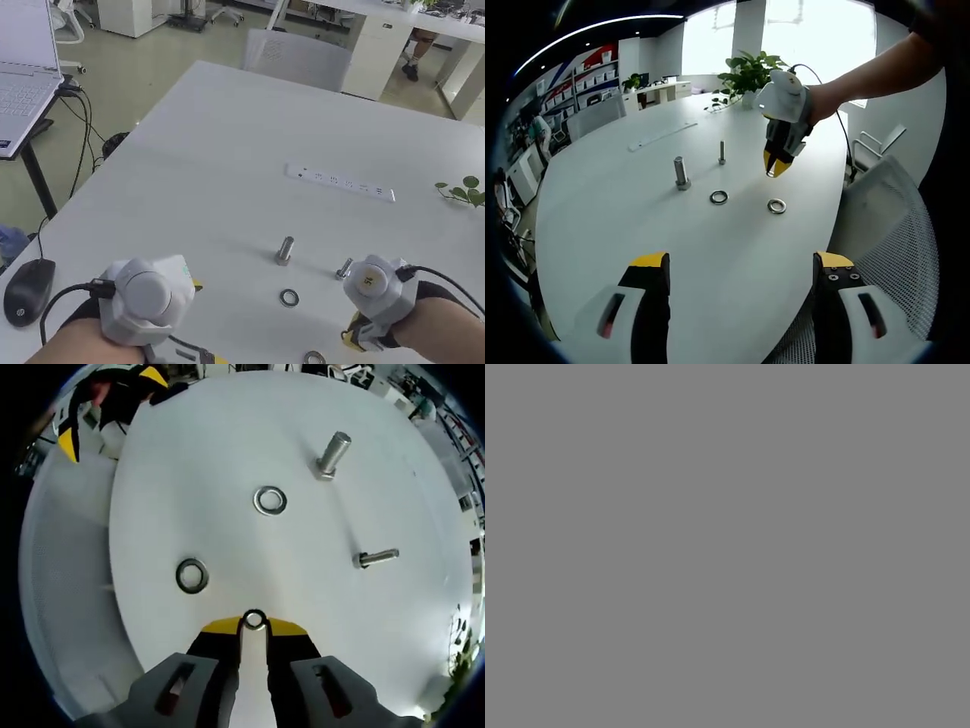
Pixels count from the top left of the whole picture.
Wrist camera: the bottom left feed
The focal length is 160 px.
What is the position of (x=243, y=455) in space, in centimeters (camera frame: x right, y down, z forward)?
(-0.5, -11.6, 17.5)

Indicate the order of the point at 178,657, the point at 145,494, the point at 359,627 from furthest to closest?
the point at 145,494 > the point at 359,627 > the point at 178,657

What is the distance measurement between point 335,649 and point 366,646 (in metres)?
0.051

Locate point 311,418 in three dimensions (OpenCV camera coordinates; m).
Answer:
(0.111, -0.225, 0.194)

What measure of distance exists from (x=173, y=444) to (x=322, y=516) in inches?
8.97

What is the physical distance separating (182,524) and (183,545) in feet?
0.071

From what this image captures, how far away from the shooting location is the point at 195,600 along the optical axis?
0.145 metres

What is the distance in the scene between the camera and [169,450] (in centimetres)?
18.4

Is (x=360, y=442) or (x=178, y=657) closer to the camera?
(x=178, y=657)

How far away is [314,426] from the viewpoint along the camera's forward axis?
0.189 m

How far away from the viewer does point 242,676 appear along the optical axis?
12.8cm

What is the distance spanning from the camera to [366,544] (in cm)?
15.0

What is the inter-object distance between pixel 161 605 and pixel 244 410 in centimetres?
31.2

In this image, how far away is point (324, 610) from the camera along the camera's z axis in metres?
0.139

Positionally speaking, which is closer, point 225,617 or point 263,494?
point 225,617

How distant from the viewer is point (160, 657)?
132mm

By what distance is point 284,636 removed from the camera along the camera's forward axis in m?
0.081
